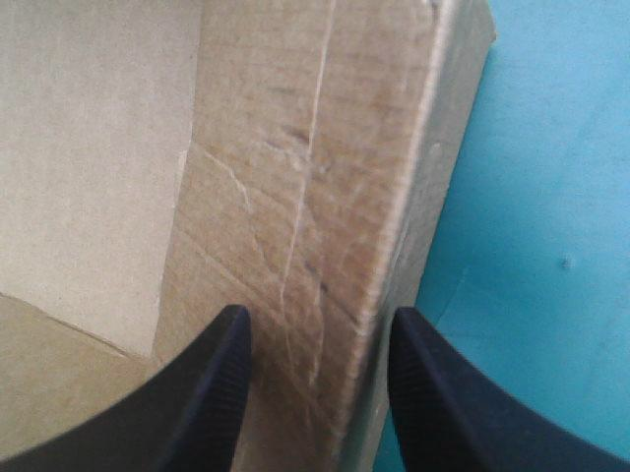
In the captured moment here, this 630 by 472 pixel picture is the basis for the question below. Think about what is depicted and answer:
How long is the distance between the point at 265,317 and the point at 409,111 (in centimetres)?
6.9

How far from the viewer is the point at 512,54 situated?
186mm

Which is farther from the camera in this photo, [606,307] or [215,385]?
[606,307]

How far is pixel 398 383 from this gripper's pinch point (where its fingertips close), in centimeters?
2.3

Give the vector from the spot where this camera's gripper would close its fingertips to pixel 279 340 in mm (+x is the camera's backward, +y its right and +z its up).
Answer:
(-6, -11, -1)

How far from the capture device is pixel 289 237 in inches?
4.96

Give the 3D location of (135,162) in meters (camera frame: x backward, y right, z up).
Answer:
(-0.239, -0.087, 0.025)

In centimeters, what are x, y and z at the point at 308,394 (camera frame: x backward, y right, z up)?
(-11.8, -0.1, -4.4)

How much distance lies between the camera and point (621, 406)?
179 millimetres

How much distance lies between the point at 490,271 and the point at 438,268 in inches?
0.78

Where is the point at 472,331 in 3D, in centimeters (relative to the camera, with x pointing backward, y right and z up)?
(-19.6, 6.3, -4.8)

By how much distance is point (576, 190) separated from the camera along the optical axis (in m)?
0.181

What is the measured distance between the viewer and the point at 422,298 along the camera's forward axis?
0.202 metres

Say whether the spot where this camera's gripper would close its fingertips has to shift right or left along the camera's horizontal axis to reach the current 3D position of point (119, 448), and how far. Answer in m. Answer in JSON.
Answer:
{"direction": "left", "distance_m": 0.026}

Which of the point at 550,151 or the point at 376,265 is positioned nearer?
the point at 376,265

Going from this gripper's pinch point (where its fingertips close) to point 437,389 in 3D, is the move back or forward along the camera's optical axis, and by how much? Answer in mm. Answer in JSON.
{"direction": "back", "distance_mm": 39}

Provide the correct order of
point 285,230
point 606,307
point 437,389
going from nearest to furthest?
1. point 437,389
2. point 285,230
3. point 606,307

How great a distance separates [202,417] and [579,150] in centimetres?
16.3

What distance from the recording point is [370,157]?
0.105 meters

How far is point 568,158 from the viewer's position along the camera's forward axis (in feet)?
0.594

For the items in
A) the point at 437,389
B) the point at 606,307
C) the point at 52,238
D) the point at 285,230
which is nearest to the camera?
the point at 437,389

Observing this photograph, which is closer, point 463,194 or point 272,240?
point 272,240

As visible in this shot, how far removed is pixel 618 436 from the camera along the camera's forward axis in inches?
7.09

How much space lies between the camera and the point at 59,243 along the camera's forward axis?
258 mm

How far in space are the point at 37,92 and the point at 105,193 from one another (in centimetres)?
6.7

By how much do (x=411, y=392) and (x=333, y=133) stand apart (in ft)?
0.194

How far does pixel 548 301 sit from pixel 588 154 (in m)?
0.056
